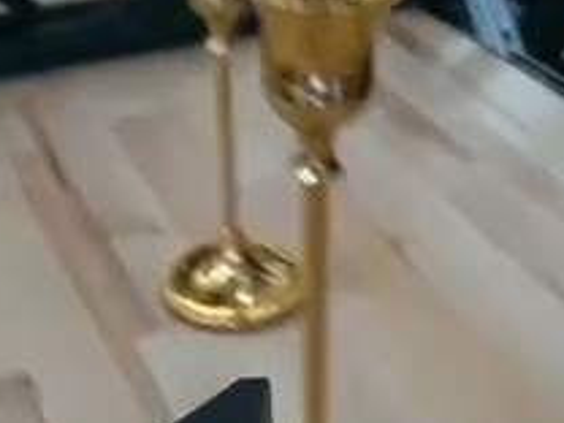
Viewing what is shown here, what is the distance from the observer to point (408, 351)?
36.2 centimetres

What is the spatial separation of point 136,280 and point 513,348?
17.1cm

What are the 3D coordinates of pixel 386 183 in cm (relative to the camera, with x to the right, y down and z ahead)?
(5.7, -1.5, 47.6)

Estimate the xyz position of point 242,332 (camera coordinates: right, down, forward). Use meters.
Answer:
(-0.016, 0.052, 0.375)

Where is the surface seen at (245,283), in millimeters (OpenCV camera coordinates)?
(-16, 32, 391)

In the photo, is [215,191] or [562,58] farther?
[562,58]

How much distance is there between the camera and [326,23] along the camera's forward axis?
6.54 inches

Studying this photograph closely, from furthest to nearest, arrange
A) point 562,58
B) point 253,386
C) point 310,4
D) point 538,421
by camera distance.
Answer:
point 562,58 > point 538,421 > point 310,4 > point 253,386

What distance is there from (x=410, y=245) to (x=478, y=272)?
37mm

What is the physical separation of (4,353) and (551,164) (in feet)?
1.007

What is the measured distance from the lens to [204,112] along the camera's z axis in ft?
1.790

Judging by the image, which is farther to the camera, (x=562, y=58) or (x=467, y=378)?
(x=562, y=58)

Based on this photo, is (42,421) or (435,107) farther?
(435,107)

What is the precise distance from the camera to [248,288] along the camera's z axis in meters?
0.390

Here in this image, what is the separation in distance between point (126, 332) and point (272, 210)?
0.112 meters

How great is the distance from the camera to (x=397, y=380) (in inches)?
13.64

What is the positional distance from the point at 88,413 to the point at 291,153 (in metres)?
0.215

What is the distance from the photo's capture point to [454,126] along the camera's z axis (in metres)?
0.531

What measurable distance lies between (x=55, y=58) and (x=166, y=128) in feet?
0.393

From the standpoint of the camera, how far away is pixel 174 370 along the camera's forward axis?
0.356 m

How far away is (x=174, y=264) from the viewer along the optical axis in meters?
0.404

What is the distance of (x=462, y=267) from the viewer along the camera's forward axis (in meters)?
0.410

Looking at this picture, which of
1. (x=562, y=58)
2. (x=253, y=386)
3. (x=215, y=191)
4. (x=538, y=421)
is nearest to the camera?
(x=253, y=386)
